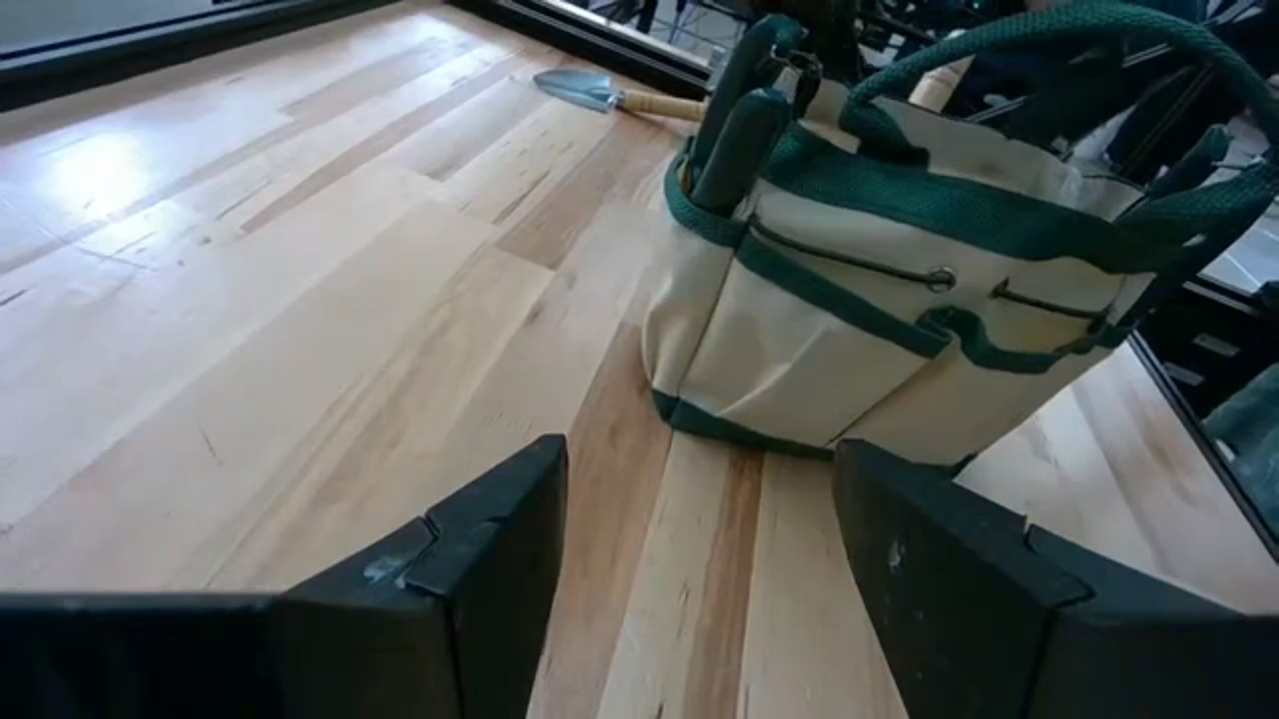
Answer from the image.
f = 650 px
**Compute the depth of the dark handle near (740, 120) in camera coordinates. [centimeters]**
20.9 cm

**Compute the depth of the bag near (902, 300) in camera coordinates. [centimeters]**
23.4 cm

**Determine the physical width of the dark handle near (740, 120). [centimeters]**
1.6 cm

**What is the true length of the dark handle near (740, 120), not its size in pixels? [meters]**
0.045 m

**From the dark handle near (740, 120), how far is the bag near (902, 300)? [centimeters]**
8.7 cm

